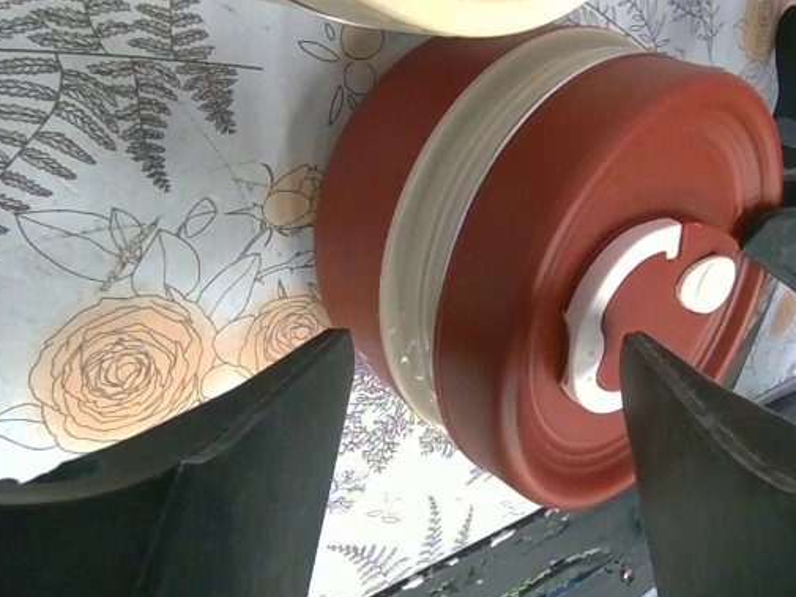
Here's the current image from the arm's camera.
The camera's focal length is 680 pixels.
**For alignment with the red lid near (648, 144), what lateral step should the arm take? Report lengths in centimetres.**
right by 3.3

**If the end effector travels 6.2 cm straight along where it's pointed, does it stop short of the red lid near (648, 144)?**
No.

